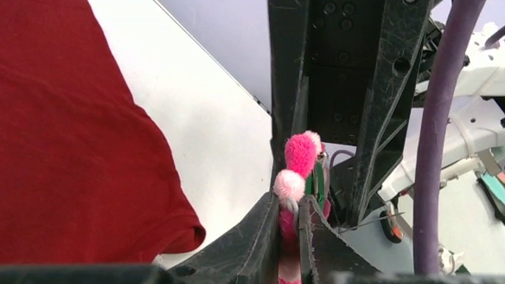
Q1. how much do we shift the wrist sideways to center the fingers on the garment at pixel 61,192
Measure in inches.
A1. Left by 7.9 inches

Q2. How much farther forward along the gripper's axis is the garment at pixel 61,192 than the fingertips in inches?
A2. Around 3.7 inches

